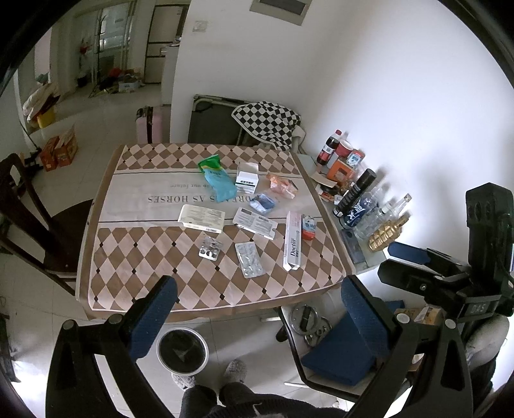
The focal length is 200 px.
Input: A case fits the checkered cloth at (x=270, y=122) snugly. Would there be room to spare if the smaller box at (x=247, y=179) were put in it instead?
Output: Yes
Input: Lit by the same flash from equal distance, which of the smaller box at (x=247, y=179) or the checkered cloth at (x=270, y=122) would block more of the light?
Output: The checkered cloth
